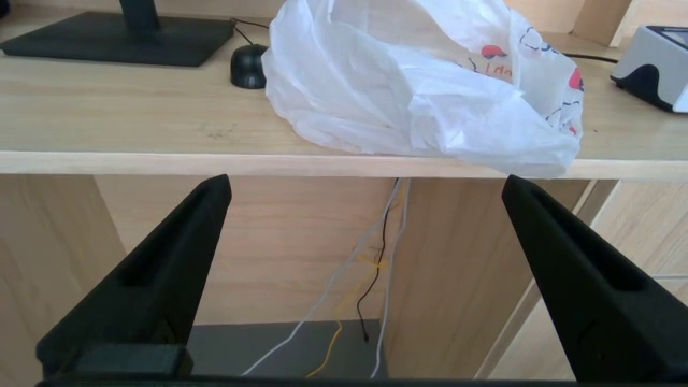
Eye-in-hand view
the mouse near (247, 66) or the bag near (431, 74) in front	the bag
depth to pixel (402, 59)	7.0 in
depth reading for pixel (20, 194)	23.5 in
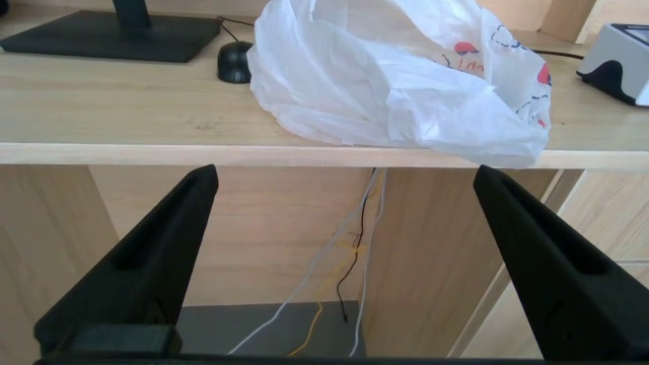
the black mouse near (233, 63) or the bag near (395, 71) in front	the bag
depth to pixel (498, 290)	16.3 in
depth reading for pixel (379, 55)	7.0 in
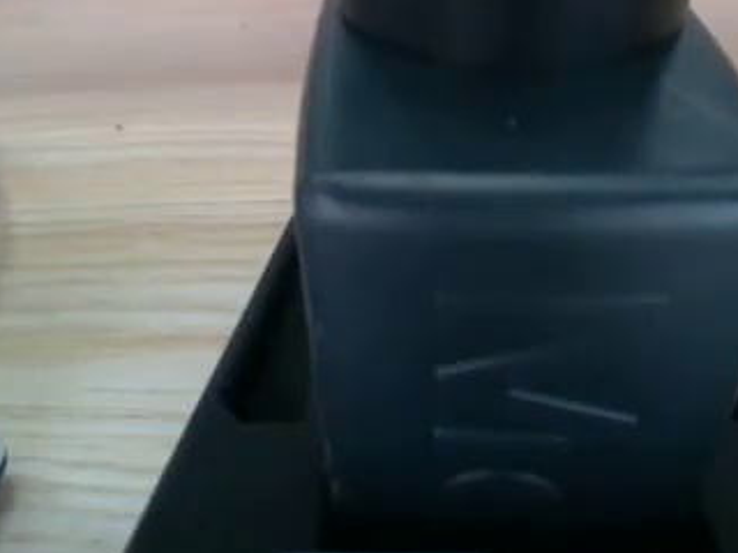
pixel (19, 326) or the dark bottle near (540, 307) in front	the dark bottle near (540, 307)
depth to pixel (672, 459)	2.6 in
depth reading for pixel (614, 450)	2.6 in
